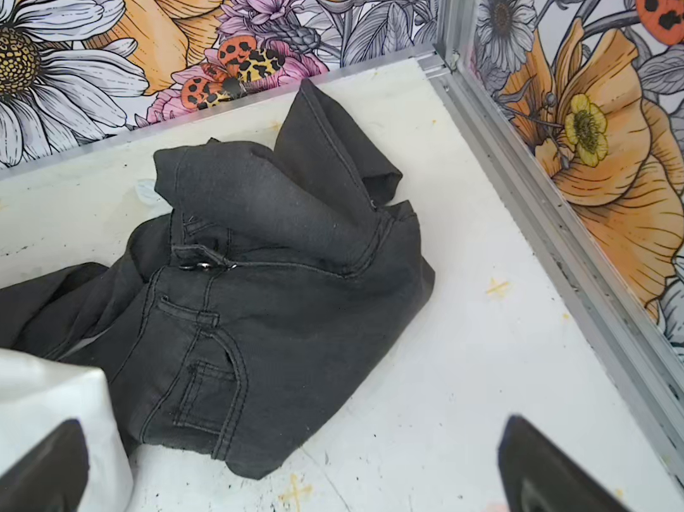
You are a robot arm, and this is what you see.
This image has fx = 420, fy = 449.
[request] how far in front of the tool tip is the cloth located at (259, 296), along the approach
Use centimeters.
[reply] About 22.6 centimeters
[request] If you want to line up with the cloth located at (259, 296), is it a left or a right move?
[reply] Left
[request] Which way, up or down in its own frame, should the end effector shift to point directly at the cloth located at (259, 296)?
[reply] Down
